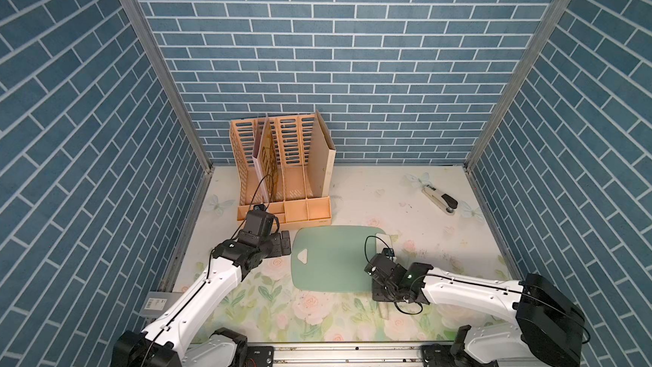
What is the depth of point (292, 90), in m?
0.997
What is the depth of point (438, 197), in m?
1.096
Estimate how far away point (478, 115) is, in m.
1.082
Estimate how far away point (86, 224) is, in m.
0.640
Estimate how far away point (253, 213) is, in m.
0.638
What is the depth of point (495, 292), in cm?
48.9
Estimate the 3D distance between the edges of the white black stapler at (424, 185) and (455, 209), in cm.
14.7
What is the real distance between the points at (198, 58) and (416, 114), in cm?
80.3
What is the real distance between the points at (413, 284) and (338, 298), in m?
0.336
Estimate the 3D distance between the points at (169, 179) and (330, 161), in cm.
58.4
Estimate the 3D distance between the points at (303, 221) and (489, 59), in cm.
83.4
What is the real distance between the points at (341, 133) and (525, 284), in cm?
82.7
